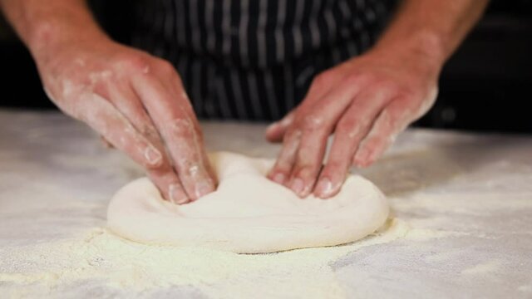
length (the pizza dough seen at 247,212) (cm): 22
